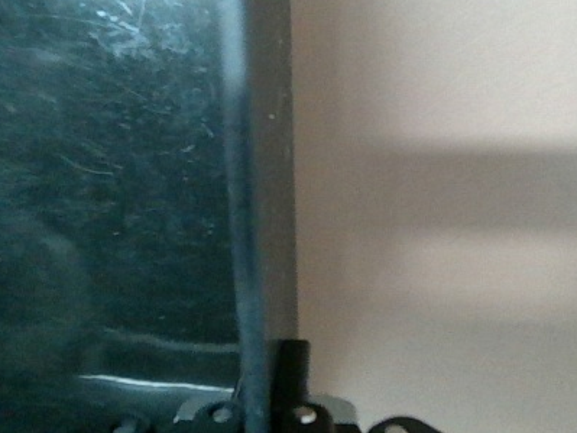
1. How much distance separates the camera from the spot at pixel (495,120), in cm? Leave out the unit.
18.7
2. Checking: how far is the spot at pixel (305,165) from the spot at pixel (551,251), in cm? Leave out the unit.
9.2
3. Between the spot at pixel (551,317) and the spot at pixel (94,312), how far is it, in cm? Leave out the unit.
17.2
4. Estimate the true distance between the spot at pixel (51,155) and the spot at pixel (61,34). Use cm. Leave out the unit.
4.4
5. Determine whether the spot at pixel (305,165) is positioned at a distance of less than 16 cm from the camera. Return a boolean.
False
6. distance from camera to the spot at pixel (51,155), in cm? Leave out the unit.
20.8
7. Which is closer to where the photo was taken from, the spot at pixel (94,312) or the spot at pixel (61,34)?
spot at pixel (61,34)
